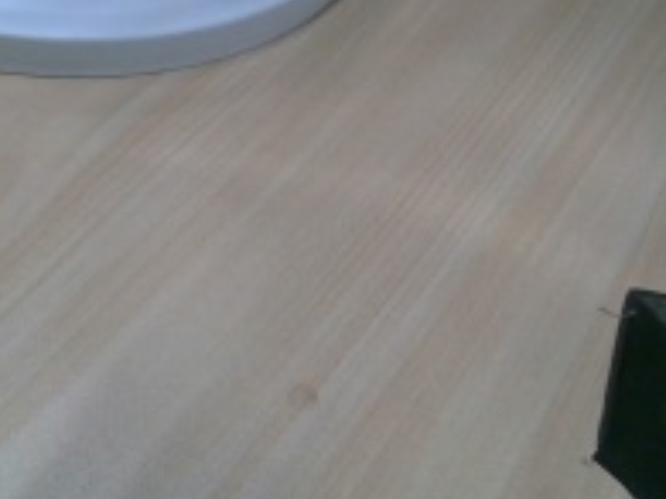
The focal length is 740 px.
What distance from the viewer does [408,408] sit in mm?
161

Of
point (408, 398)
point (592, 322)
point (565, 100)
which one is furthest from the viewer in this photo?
point (565, 100)

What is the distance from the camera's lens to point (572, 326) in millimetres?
186

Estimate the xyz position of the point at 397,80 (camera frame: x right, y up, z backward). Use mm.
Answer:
(17, 48, -220)

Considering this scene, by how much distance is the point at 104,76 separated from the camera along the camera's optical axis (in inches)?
7.52

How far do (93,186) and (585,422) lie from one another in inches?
4.81

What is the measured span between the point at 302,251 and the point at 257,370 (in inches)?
1.33

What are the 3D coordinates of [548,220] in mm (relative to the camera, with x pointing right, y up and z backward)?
(53, 7, -203)

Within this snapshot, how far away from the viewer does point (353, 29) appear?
228 mm

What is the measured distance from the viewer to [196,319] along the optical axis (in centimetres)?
15.9

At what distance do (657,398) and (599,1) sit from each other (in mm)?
211

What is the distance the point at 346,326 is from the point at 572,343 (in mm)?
53

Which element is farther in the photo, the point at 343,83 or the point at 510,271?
the point at 343,83

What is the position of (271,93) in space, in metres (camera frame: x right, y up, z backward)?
(-0.017, 0.042, -0.204)

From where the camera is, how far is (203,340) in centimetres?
15.7

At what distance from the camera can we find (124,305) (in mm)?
156

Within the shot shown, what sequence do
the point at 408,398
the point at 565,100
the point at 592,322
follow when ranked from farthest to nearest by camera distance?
the point at 565,100, the point at 592,322, the point at 408,398

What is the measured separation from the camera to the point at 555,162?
21.7cm

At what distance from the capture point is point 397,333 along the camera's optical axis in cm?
17.1

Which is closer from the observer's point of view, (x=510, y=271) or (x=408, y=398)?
(x=408, y=398)

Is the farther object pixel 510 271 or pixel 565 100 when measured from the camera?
pixel 565 100

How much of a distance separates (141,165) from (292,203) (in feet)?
0.125

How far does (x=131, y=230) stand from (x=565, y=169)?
120 millimetres
